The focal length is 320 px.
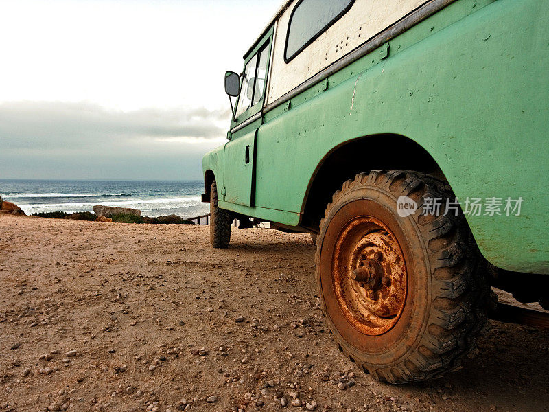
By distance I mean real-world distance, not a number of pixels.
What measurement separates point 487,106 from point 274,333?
1806 millimetres

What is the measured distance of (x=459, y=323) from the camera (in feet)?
4.19

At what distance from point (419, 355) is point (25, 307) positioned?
2856mm

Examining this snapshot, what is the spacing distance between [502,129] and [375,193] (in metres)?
0.60

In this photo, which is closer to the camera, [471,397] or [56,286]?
[471,397]

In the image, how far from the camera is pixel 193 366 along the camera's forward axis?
1.79 metres

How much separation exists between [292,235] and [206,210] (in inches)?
1191

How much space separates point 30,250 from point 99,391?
13.2 ft

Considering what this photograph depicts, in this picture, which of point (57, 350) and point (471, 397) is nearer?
point (471, 397)

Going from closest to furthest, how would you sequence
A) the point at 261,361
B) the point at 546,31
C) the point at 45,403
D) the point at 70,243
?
the point at 546,31, the point at 45,403, the point at 261,361, the point at 70,243

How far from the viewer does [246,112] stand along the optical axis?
3938 millimetres

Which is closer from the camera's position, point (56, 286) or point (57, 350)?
point (57, 350)

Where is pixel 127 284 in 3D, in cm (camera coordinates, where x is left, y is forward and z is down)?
(146, 324, 78)

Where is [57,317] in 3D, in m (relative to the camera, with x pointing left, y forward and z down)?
(1.62, 2.42, 0.83)

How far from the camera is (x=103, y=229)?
23.4 feet

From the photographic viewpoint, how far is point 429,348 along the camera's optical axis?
1.31 meters

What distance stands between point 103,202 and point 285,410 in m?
45.5

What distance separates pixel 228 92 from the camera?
4297mm

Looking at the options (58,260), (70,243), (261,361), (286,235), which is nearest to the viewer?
(261,361)

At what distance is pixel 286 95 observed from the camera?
2795 mm

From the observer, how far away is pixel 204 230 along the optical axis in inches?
304

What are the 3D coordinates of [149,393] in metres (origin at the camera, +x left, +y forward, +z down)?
(0.59, 1.54, 0.89)

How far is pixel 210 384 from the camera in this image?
1623mm
